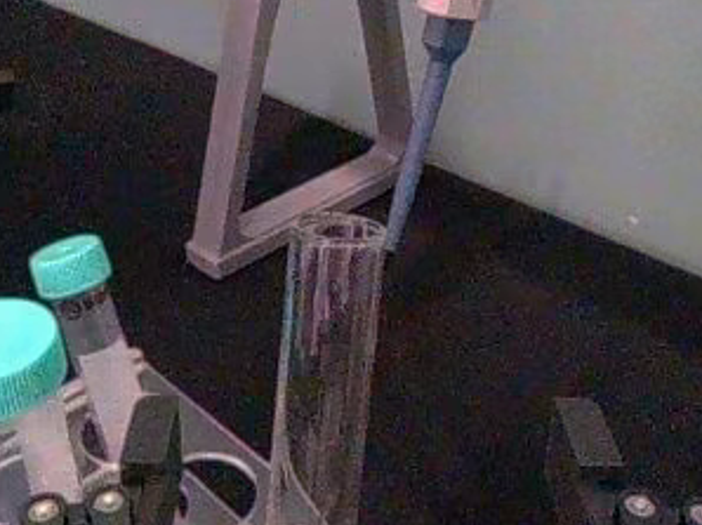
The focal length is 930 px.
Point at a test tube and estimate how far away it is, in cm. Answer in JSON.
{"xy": [333, 302], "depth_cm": 16.6}
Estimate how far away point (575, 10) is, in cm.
49.0
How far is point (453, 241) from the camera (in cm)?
51.0
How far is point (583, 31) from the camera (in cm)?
49.2
